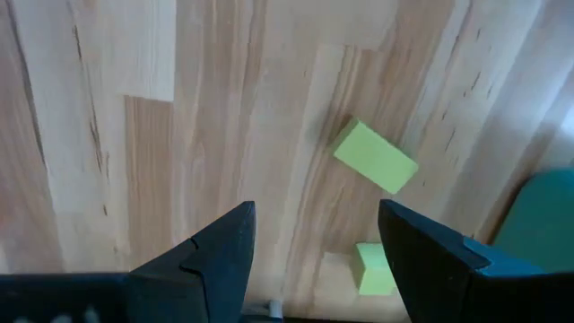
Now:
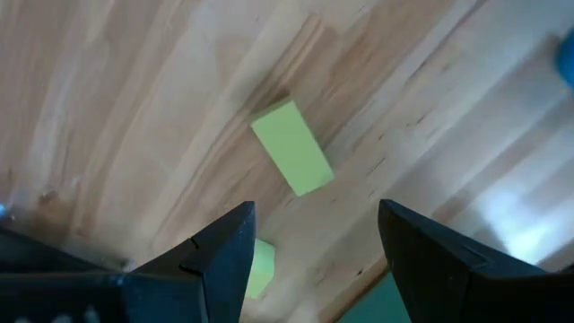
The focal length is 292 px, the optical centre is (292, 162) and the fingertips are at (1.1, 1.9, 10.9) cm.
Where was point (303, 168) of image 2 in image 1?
[389, 170]
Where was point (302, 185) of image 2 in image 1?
[394, 184]
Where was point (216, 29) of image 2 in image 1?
[277, 93]
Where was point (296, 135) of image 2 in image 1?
[374, 147]
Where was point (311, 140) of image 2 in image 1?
[386, 144]
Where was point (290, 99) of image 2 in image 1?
[356, 119]
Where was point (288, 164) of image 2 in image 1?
[376, 172]
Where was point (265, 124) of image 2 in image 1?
[344, 148]
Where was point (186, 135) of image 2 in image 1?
[283, 183]
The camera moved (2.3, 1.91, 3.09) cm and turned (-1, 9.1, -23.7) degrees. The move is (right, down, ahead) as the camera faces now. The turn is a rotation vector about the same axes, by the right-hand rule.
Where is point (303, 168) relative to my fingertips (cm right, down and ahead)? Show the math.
Same point in image 1: (389, 170)
Lens distortion: small
Corrected for the turn = (389, 170) rotated by (1, -9.1, 23.7) degrees = (331, 192)
Disparity in x = 331 - 303 = 28 px
Pixels from centre = 331 - 292 = 39 px
Depth = (focal length · move right - pixels from centre · move ahead) / disparity = (292 · 2.3 - 39 · 3.09) / 28 = (671.6 - 120.51) / 28 = 551.09 / 28 = 19.7 cm
Right of the camera = (x - centre x) · depth / focal length = (303 - 292) · 19.7 / 292 = 0.7 cm
Down from the camera = (y - centre y) · depth / focal length = (168 - 162) · 19.7 / 292 = 0.4 cm
Offset = (right, down, depth) - fingertips = (0.7, 0.4, 19.7) - (1.1, 1.9, 10.9) = (-0.4, -1.5, 8.8) cm
If I closed now, would that point be between the fingertips? no
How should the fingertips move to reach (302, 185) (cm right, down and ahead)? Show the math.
Same point in image 1: (394, 184)
Lens distortion: small
Corrected for the turn = (394, 184) rotated by (1, -9.1, 23.7) degrees = (330, 207)
Disparity in x = 330 - 302 = 28 px
Pixels from centre = 330 - 292 = 38 px
Depth = (focal length · move right - pixels from centre · move ahead) / disparity = (292 · 2.3 - 38 · 3.09) / 28 = (671.6 - 117.42) / 28 = 554.18 / 28 = 19.8 cm
Right of the camera = (x - centre x) · depth / focal length = (302 - 292) · 19.8 / 292 = 0.7 cm
Down from the camera = (y - centre y) · depth / focal length = (185 - 162) · 19.8 / 292 = 1.6 cm
Offset = (right, down, depth) - fingertips = (0.7, 1.6, 19.8) - (1.1, 1.9, 10.9) = (-0.4, -0.3, 8.9) cm
If I closed now, would that point be between the fingertips? no
